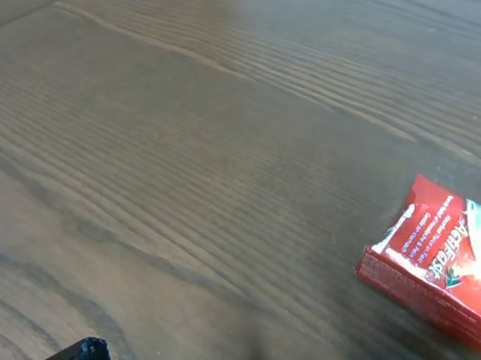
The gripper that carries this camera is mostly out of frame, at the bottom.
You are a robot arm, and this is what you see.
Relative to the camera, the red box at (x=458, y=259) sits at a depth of 0.203 metres.
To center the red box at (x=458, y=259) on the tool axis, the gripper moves 0.089 metres right and 0.037 metres down.
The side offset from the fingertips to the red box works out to 0.089 metres right.
